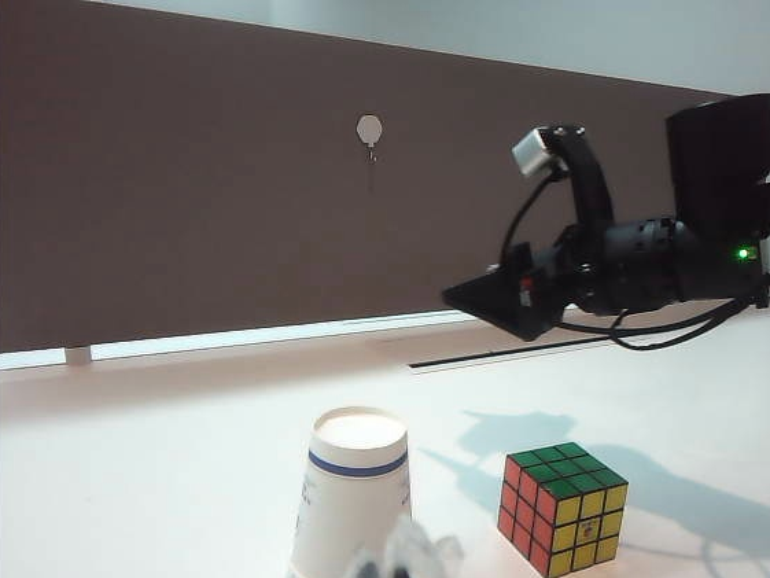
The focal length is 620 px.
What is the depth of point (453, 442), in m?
0.544
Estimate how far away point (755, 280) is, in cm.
34.7
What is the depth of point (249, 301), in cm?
70.0
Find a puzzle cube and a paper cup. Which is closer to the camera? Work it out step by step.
Puzzle cube: pixel (563, 500), depth ≈ 36.9 cm
Paper cup: pixel (356, 486), depth ≈ 32.3 cm
Compare the depths: 32.3 < 36.9
Closer to the camera: paper cup
